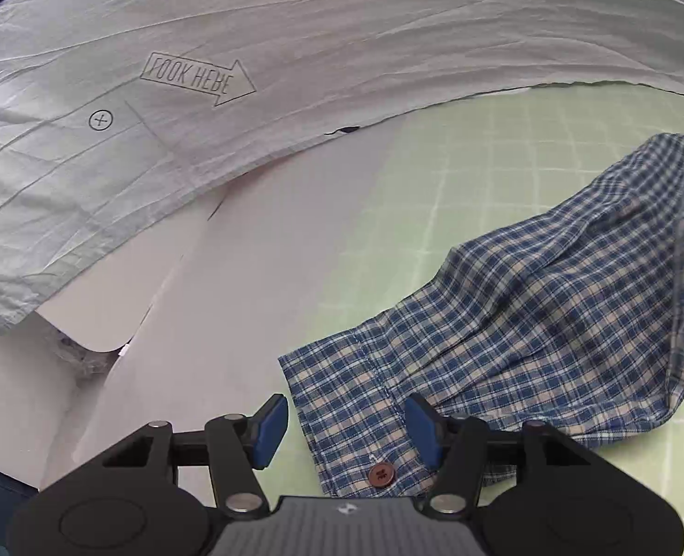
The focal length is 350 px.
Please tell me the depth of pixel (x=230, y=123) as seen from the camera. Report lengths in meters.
Somewhere near 0.377 meters.

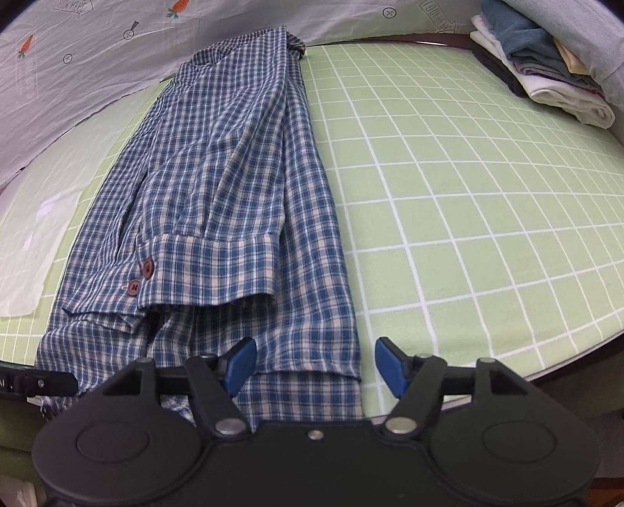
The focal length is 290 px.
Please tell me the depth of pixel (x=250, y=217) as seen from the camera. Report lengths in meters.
Somewhere near 0.199 meters.

